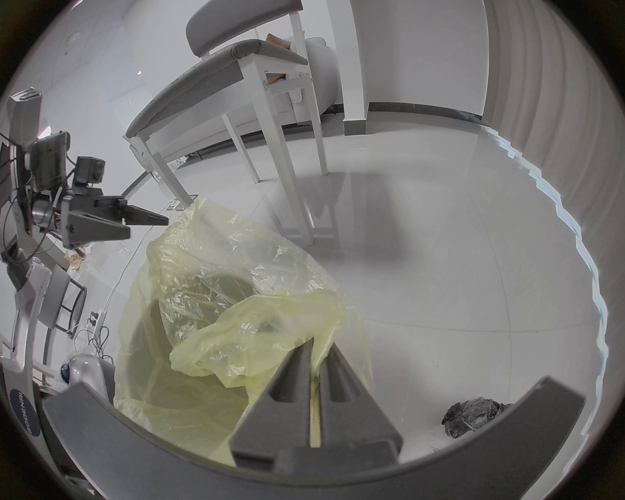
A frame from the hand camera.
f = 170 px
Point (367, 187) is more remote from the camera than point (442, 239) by 7 inches.
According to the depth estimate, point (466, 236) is 15 inches from the camera.
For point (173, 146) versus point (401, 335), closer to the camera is point (401, 335).
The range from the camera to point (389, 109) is 47 inches.
